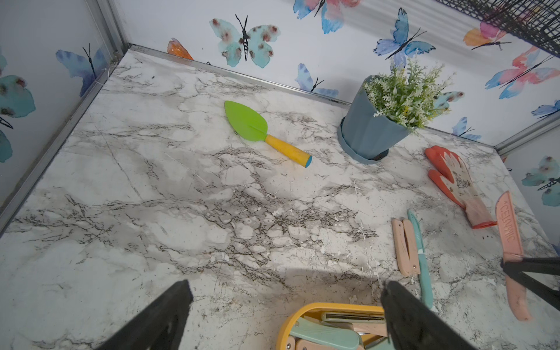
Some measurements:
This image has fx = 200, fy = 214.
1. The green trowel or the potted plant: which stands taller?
The potted plant.
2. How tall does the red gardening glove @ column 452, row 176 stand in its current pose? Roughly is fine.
0.02 meters.
